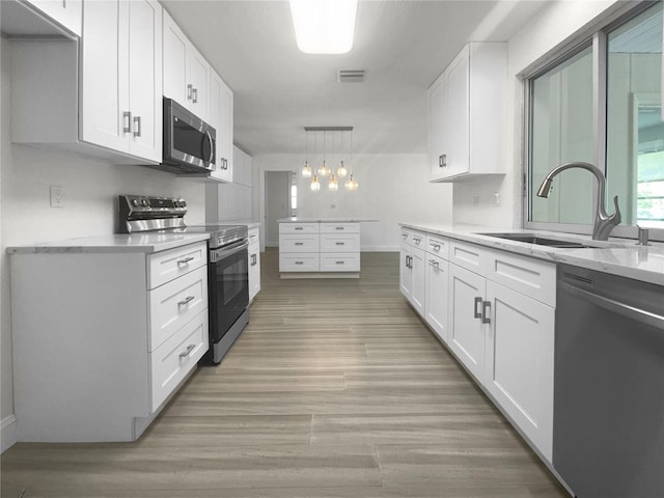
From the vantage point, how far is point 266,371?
8.70 ft

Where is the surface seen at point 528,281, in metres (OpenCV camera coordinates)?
(0.74, 0.12, 1.66)

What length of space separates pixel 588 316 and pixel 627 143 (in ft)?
5.16

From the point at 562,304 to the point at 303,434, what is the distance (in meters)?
1.17

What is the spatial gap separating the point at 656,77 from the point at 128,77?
2.62 metres

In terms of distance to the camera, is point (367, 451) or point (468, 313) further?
point (468, 313)

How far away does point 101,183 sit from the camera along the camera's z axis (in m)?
2.50

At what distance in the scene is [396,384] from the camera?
2.44 meters

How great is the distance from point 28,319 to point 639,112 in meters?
3.04

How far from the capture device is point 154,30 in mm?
2562

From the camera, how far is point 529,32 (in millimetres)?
3064

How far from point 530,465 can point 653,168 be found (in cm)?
151

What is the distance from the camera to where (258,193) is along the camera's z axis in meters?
9.94

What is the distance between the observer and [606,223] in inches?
76.8

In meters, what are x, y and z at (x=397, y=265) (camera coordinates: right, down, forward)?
(1.18, 0.29, 7.86)

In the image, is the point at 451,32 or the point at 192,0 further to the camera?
the point at 451,32

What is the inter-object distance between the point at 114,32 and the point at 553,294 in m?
2.19

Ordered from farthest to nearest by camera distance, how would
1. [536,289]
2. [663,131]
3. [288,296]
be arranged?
[288,296], [663,131], [536,289]

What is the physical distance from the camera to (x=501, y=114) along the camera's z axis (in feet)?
11.5

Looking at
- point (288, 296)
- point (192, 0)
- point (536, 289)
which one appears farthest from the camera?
point (288, 296)

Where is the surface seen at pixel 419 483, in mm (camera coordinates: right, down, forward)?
(307, 824, 1533)

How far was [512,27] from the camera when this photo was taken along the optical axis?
316cm

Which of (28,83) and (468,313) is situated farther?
(468,313)
